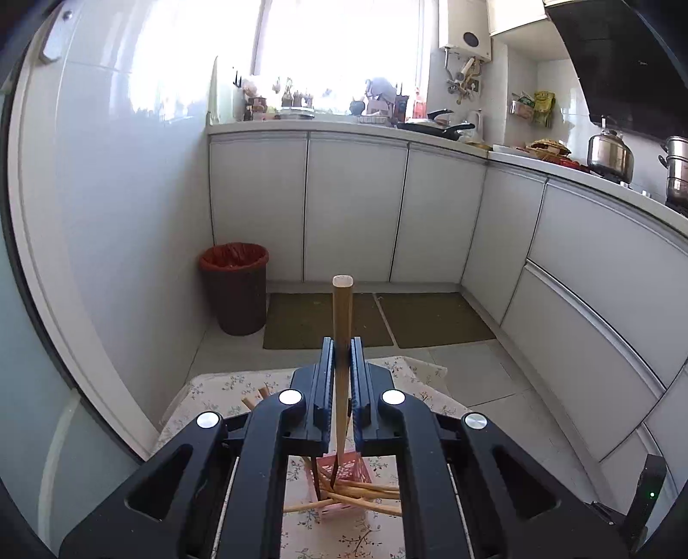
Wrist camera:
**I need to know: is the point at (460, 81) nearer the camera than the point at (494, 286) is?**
No

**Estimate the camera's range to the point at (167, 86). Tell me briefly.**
Maybe 17.4 inches.

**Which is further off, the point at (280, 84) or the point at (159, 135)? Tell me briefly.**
I think the point at (280, 84).

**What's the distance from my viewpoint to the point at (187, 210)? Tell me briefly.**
29.7 inches.

